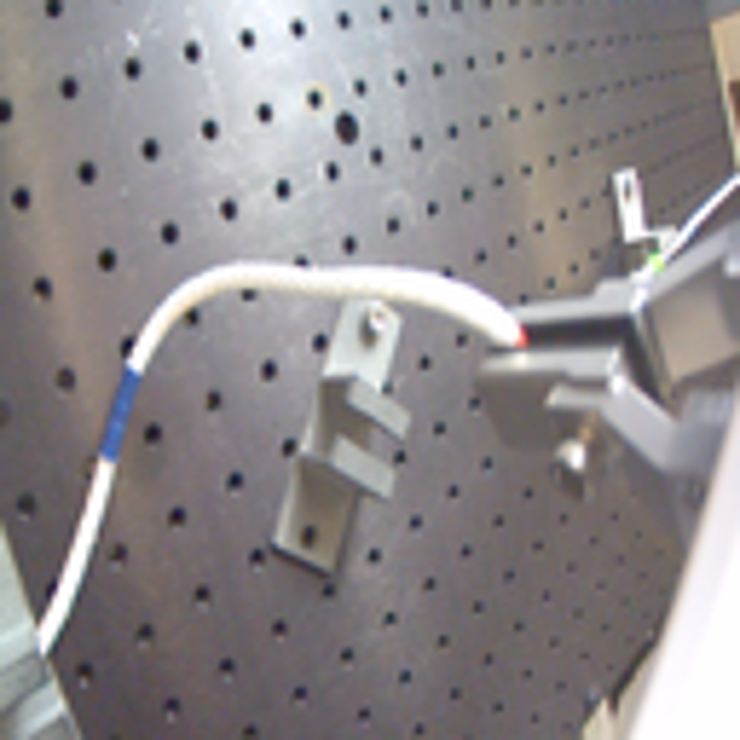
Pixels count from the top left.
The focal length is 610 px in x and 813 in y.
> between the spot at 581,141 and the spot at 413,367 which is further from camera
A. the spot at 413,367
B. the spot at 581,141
B
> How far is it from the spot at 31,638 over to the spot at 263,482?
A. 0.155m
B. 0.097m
B
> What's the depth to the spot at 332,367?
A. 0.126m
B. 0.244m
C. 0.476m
B
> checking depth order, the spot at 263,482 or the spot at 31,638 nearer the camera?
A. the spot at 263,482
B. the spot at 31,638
B
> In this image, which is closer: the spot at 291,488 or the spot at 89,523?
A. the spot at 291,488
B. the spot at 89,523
B
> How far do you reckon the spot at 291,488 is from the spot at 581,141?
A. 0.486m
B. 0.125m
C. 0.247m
C
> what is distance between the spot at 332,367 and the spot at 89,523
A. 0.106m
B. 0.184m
A
